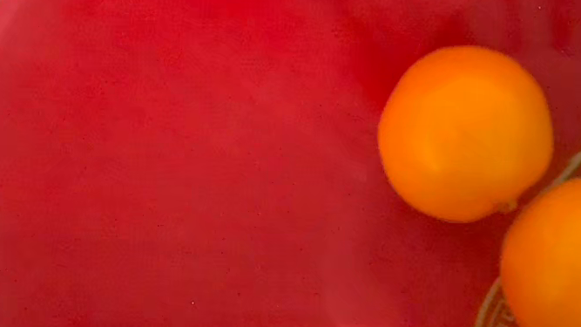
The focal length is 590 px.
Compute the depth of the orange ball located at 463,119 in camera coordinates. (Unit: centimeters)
About 10.5 cm
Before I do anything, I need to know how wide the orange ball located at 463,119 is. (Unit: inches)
About 1.3 in
